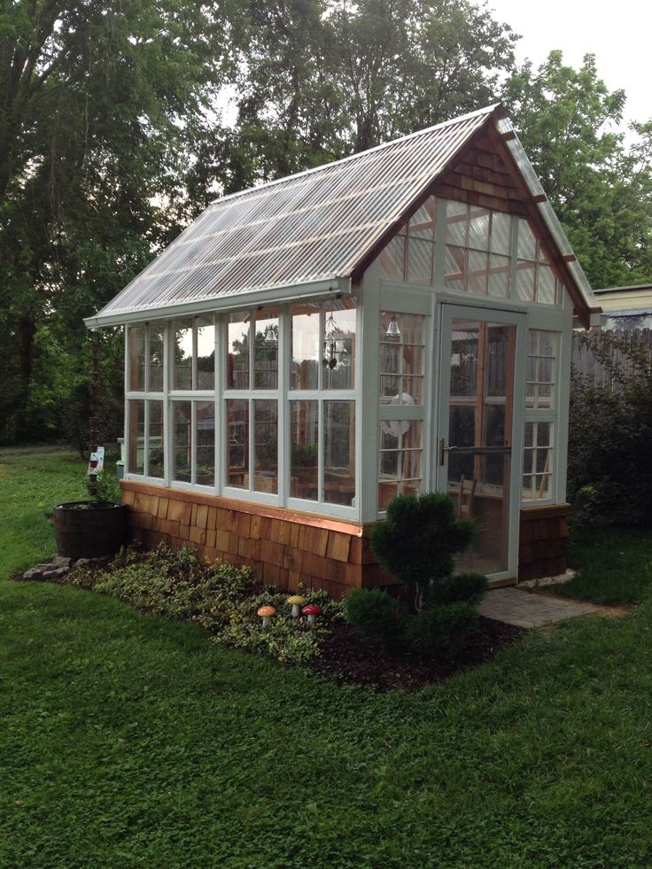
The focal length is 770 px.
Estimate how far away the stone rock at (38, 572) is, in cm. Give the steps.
Edge pixels: (21, 576), (55, 569)
True size ≈ 34.5 cm
Size in the image = √((55 - 21)² + (576 - 569)²) = 35 px
Distance = focal length · true size / size in the image = 770 · 34.5 / 35 = 759.0 cm
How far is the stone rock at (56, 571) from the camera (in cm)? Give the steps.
Edge pixels: (43, 571), (67, 573)
True size ≈ 24.1 cm
Size in the image = √((67 - 43)² + (573 - 571)²) = 24 px
Distance = focal length · true size / size in the image = 770 · 24.1 / 24 = 773.2 cm
